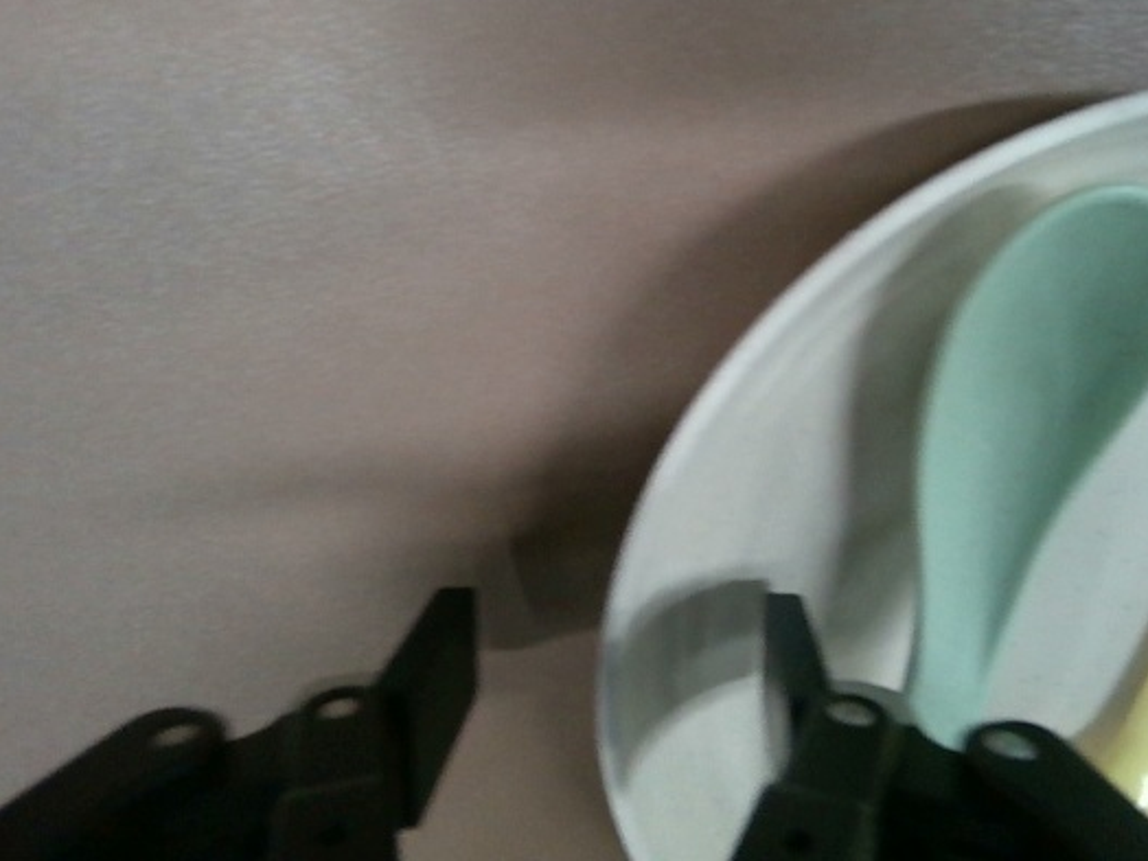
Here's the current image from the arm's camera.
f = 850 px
Q1. how long the grey-green spoon near (x=1065, y=329) is?
[1] 15.6 cm
[2] 31.5 cm
[3] 3.8 cm
[4] 7.7 cm
A1. [4]

Q2. depth of the plate near (x=778, y=489)
[1] 15.0 cm
[2] 32.8 cm
A2. [1]

